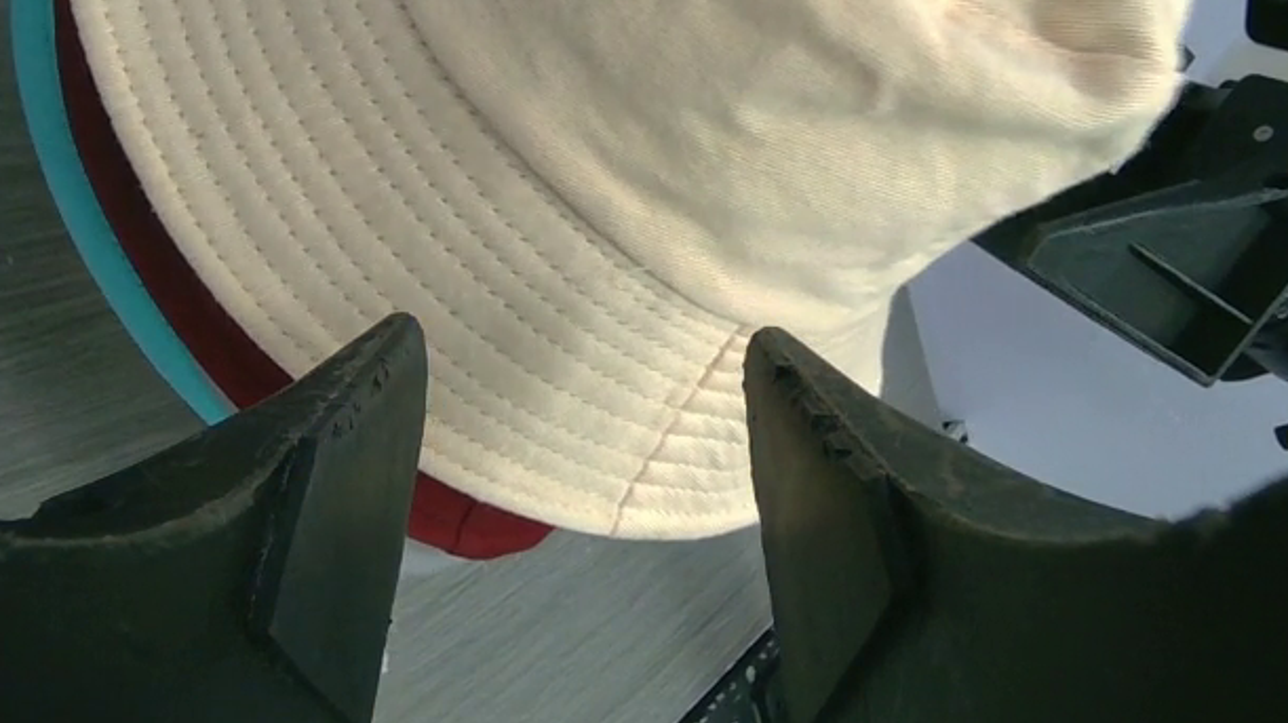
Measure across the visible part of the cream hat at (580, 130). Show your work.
Physical span: about 18.0 cm
Edges: (116, 130), (1145, 130)
Apparent span = 1145 - 116 = 1029 px
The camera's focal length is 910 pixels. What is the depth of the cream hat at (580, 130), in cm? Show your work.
Depth = focal length * physical span / apparent span = 910 * 18.0 / 1029 = 15.9 cm
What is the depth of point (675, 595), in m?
0.488
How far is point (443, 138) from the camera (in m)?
0.168
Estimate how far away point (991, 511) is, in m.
0.072
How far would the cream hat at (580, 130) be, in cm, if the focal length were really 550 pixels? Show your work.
Depth = focal length * physical span / apparent span = 550 * 18.0 / 1029 = 9.6 cm
